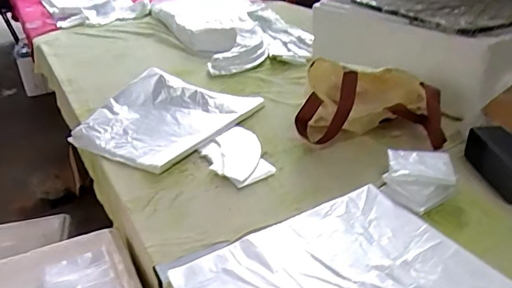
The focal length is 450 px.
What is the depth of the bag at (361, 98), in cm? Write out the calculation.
Edges: (298, 111), (441, 117)
Actual span: about 24.2 cm
Span in the image = sqrt((441 - 298)^2 + (117 - 111)^2) = 143 px
Distance = focal length * actual span / span in the image = 450 * 24.2 / 143 = 76.2 cm
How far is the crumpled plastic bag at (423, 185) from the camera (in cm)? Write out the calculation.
Edges: (382, 179), (456, 179)
Actual span: about 10.4 cm
Span in the image = 456 - 382 = 74 px
Distance = focal length * actual span / span in the image = 450 * 10.4 / 74 = 63.2 cm
